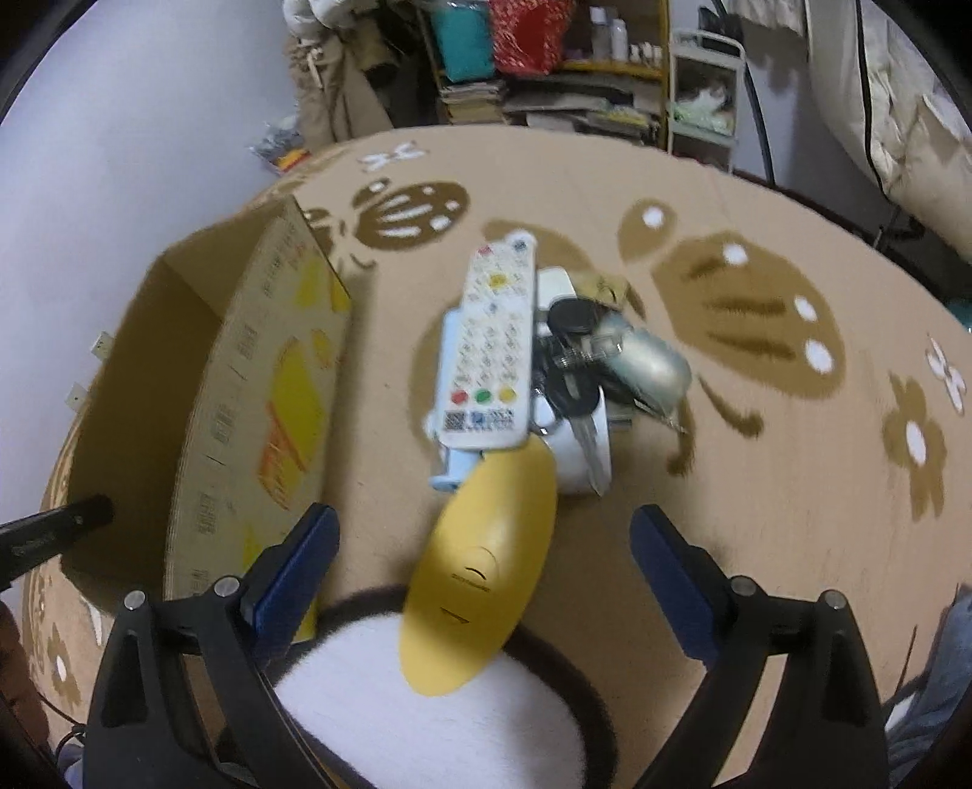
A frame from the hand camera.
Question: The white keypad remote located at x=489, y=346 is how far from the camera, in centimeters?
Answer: 18.5 cm.

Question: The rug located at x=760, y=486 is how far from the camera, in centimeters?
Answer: 15.9 cm.

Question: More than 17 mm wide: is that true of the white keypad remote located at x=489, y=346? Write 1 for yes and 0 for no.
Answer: 1

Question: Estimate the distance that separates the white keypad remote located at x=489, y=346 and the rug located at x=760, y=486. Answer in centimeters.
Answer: 16.6 cm.

